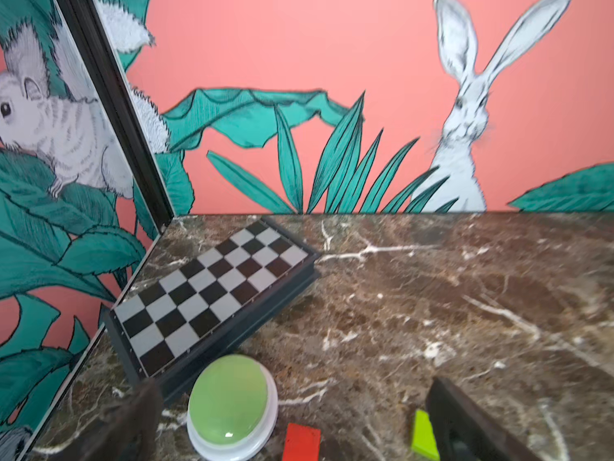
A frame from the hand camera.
If this photo were mirrored left-to-right, would the red block at (303, 439) then appear to the left of the paired lime green block at (423, 442)?
=> no
Reading across the image the way English is read, which one comes later, the paired lime green block at (423, 442) or the red block at (303, 439)?
=> the paired lime green block
Stitching this image onto the left end of a panorama, would the black-and-white chequered board at (183, 307) sit nearer the stitch line than the far edge?
=> no
From the camera's point of view, which way should the gripper move to reach the round green-topped white button at (227, 408), right or left?
=> left
